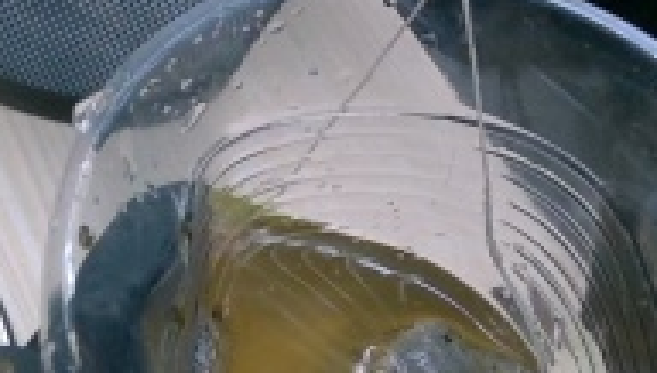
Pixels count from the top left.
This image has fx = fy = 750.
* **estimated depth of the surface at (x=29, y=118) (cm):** 32.1
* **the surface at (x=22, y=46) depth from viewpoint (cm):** 29.8
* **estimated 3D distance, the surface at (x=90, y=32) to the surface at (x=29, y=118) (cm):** 5.2
